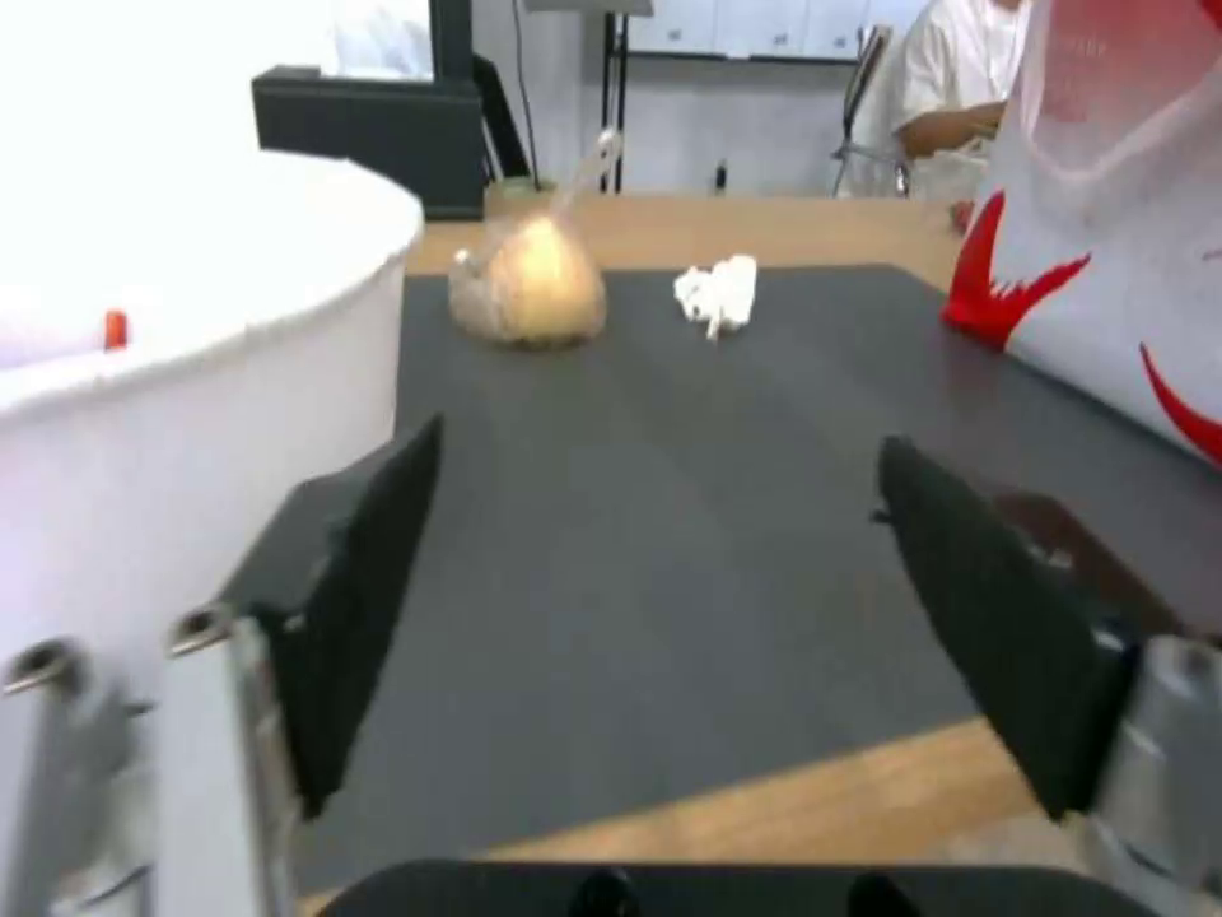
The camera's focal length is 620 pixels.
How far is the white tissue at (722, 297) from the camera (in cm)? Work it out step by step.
Real size: about 5.4 cm
Edge pixels: (682, 309), (755, 289)
Apparent size = sqrt((755 - 682)^2 + (309 - 289)^2) = 76 px
Depth = focal length * real size / apparent size = 620 * 5.4 / 76 = 44.1 cm
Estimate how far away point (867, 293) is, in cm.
53.7
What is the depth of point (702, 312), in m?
0.456
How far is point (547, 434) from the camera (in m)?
0.330
